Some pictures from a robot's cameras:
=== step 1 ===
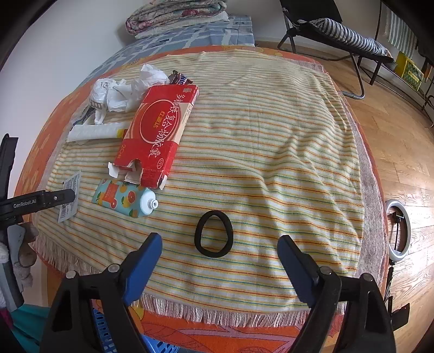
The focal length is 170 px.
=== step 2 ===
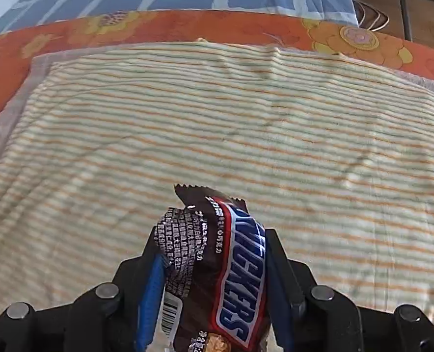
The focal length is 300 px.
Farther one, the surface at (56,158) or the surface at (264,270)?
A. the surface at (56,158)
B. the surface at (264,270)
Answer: A
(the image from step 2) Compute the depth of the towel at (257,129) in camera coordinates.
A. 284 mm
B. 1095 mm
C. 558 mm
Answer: A
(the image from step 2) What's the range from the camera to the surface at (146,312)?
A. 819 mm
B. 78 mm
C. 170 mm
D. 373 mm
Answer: B
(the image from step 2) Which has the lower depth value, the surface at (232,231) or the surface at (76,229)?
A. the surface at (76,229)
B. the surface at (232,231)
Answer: B
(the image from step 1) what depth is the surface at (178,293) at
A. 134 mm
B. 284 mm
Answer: A
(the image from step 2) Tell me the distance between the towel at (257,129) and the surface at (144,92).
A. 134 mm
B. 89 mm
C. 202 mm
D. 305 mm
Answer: A
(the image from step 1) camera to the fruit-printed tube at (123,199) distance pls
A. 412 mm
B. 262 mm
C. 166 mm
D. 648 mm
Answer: C
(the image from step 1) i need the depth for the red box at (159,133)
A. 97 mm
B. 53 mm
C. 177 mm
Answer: C
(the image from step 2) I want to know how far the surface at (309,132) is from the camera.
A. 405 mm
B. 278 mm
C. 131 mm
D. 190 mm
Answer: B
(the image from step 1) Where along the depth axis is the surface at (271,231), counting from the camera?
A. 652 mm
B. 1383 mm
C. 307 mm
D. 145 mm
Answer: D
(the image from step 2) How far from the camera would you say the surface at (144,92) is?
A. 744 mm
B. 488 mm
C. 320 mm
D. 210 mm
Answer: C
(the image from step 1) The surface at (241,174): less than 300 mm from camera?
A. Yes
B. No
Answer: A
